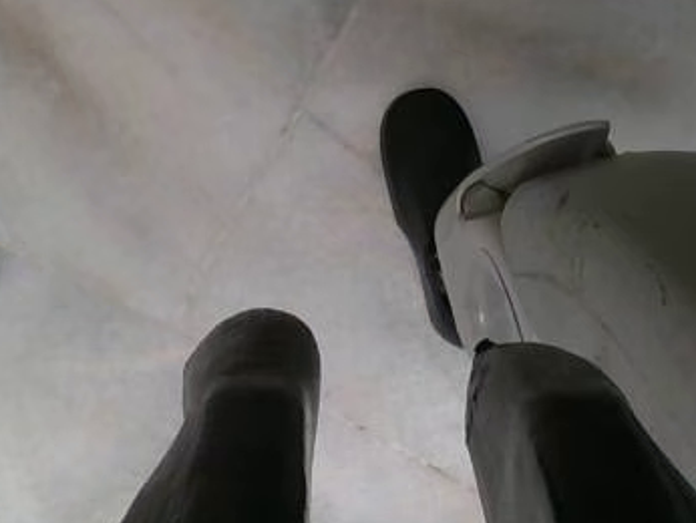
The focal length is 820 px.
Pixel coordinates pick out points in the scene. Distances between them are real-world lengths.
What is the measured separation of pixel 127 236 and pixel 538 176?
17.08 inches

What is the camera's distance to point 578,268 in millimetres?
174

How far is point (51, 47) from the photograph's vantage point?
0.600 metres

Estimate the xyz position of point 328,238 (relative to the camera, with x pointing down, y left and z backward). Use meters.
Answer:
(-0.018, 0.015, -0.625)

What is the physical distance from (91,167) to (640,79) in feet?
1.354

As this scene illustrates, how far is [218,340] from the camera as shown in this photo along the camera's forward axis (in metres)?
0.092

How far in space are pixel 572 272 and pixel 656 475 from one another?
0.363 ft

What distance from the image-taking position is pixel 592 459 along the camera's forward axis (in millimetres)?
71

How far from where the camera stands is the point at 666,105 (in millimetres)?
604

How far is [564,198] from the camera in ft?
0.644

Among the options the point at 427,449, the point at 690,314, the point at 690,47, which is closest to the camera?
the point at 690,314

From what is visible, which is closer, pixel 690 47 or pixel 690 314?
pixel 690 314

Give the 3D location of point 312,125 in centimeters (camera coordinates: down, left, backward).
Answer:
(-10.1, 2.6, -60.9)

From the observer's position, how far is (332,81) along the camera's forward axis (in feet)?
1.977

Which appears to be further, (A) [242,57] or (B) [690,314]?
(A) [242,57]

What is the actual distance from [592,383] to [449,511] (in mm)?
617

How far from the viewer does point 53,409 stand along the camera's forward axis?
0.653 metres

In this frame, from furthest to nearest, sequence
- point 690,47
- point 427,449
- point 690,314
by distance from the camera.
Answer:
point 427,449, point 690,47, point 690,314

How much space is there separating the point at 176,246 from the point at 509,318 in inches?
16.90

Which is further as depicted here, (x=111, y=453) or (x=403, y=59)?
(x=111, y=453)

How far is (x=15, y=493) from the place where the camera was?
66.7cm

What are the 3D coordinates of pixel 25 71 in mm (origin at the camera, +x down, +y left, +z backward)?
(-142, 242, -603)

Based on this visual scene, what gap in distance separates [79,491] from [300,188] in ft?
1.027
